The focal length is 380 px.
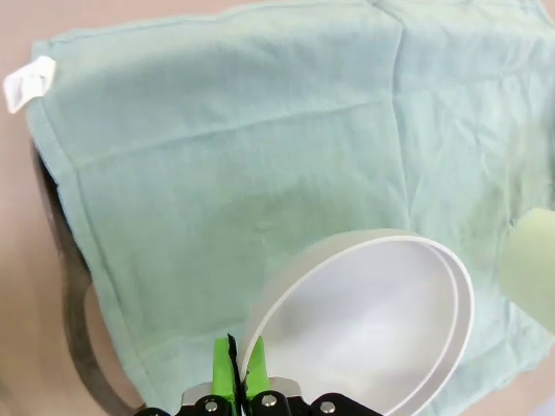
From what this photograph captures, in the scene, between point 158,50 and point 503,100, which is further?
point 503,100

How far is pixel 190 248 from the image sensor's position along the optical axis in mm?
199

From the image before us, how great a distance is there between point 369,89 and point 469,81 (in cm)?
8.3

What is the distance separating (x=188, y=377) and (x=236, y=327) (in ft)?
0.146

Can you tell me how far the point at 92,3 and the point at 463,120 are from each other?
24.2 cm

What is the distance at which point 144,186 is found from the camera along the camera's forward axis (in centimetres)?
18.4

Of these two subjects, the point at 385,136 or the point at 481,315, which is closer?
the point at 385,136

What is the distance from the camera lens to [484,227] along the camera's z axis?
25.5cm

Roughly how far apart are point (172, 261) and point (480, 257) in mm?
222

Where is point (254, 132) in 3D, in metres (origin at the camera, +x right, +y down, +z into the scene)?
(-0.012, -0.040, 0.196)

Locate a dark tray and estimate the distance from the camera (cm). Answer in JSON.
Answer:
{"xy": [73, 337], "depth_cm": 16.4}

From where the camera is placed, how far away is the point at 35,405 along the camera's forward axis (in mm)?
197

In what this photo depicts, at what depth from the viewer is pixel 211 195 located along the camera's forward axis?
19.7cm

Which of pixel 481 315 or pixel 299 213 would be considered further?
pixel 481 315

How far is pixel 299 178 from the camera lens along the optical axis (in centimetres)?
21.0

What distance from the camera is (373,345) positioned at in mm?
167

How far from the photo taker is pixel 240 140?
19.5cm

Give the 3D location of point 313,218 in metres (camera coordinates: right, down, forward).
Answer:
(0.021, 0.006, 0.216)
